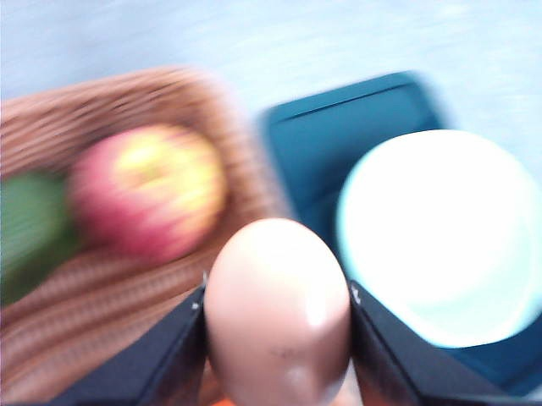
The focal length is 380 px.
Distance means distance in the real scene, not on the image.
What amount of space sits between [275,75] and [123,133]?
0.162m

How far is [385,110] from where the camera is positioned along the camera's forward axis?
0.337 m

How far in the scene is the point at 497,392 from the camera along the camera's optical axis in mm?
71

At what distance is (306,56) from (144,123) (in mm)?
167

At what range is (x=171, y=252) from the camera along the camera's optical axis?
8.43 inches

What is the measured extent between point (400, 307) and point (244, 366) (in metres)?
0.185

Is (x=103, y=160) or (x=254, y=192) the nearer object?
(x=103, y=160)

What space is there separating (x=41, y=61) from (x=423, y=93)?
1.023 feet

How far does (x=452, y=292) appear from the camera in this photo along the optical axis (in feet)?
0.928

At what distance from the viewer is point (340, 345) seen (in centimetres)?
10.5

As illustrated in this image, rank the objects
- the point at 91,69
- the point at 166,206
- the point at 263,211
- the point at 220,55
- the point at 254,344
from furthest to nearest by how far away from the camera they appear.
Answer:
1. the point at 220,55
2. the point at 91,69
3. the point at 263,211
4. the point at 166,206
5. the point at 254,344

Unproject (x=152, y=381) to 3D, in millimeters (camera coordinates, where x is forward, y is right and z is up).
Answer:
(79, -27, -37)

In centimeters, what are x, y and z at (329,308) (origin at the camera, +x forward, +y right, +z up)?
(10.3, 1.3, -2.8)

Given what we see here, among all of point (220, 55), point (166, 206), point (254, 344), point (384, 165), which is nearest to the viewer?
point (254, 344)

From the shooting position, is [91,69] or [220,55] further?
[220,55]

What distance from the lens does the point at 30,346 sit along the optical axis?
219mm

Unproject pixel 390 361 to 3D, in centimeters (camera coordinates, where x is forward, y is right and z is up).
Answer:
(8.7, 2.4, -3.6)

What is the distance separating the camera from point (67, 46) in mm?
294

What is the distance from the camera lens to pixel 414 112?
1.126ft

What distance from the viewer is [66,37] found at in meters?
0.297

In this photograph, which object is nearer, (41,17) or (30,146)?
(30,146)

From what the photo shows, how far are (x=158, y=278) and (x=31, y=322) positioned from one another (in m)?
0.073

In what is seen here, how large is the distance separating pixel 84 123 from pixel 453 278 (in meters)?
0.273
